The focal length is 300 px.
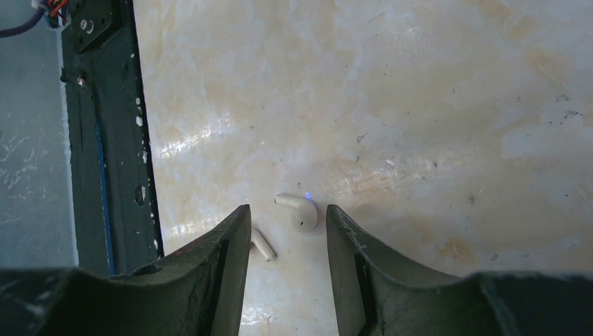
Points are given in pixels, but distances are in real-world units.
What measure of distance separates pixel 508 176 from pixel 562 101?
37mm

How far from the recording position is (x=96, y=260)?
280 millimetres

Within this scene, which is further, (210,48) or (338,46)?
(210,48)

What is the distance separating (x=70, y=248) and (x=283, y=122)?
27.2cm

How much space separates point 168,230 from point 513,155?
0.765ft

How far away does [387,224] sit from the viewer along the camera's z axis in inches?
6.18

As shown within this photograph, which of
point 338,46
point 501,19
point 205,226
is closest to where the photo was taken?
point 501,19

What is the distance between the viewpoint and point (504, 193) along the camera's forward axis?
13.2 centimetres

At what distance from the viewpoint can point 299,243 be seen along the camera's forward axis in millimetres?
182

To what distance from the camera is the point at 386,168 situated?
15.8 cm

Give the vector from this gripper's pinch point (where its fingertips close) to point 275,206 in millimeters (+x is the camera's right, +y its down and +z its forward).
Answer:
(-9, 2, 43)

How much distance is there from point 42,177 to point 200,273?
1.255 ft

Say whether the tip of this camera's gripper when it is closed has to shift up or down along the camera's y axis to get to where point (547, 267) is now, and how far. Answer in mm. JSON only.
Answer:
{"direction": "down", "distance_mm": 20}

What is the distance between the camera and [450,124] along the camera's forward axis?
0.144 m

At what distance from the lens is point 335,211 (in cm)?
13.0

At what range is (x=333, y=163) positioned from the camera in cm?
17.3

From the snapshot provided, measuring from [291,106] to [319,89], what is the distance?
0.069 feet

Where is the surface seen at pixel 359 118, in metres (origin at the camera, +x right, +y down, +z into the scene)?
(0.034, -0.028, 0.167)

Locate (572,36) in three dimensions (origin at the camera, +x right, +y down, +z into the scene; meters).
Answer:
(0.113, -0.055, 0.123)

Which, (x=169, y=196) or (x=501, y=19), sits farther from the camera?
(x=169, y=196)

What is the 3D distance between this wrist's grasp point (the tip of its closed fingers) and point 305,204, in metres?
0.030

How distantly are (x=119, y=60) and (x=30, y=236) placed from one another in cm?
23.9

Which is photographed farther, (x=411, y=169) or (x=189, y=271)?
(x=411, y=169)

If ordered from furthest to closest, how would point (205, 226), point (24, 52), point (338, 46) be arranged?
1. point (24, 52)
2. point (205, 226)
3. point (338, 46)

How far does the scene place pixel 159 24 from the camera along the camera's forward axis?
26.0 centimetres

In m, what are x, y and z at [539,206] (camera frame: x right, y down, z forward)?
(0.102, 0.015, 0.126)

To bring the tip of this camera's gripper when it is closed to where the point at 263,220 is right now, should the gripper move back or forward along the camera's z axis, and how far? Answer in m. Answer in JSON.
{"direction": "forward", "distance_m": 0.047}
